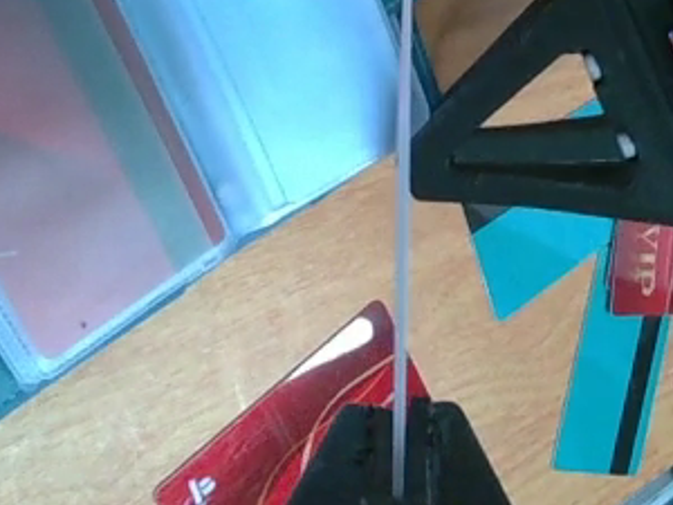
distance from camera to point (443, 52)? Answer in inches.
About 10.8 in.
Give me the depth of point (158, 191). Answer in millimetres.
Around 216 mm.
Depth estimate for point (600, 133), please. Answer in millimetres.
That's 231 mm.
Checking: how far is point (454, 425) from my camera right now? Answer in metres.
0.087 m.
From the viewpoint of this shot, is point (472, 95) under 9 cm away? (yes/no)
No
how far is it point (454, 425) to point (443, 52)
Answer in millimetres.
roughly 204 mm
